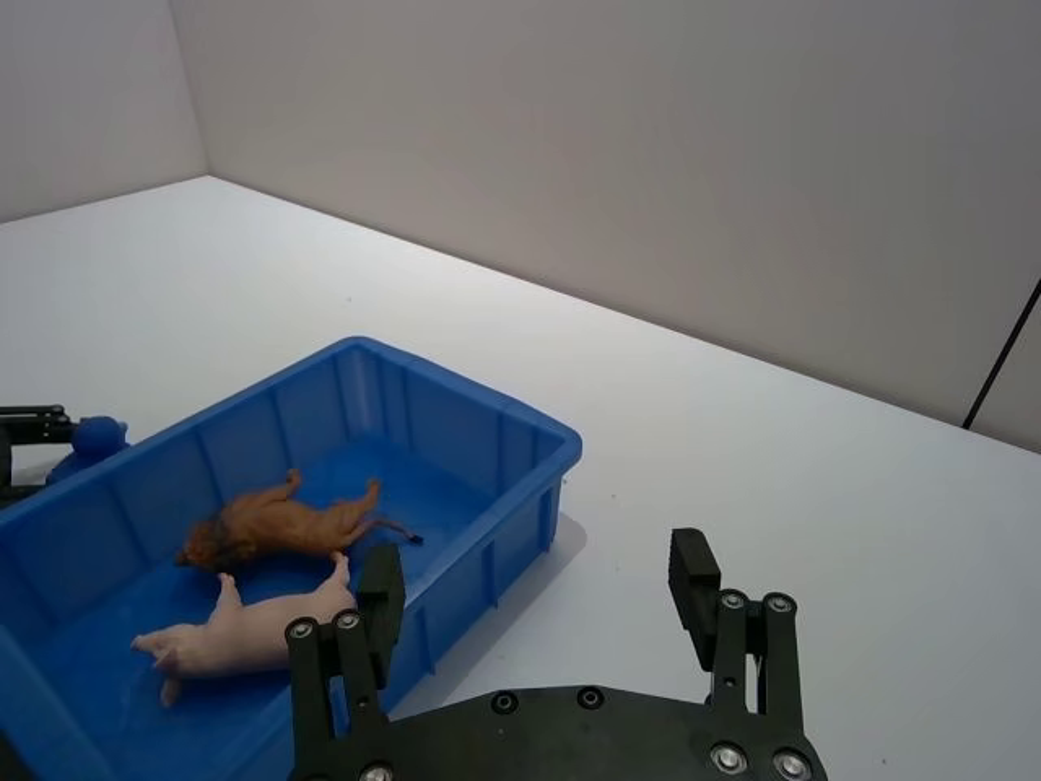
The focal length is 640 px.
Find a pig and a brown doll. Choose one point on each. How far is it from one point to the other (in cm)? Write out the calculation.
Pig: pixel (243, 632), depth ≈ 27.9 cm
Brown doll: pixel (285, 524), depth ≈ 33.1 cm
Offset across the image ≈ 3.6 cm
Depth offset = 33.1 − 27.9 = 5.2 cm
Total distance = √(offset across the image² + depth offset²) = √(3.6² + 5.2²) = 6.3 cm
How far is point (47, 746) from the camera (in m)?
0.206
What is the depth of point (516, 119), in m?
0.584
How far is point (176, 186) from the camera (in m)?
0.866
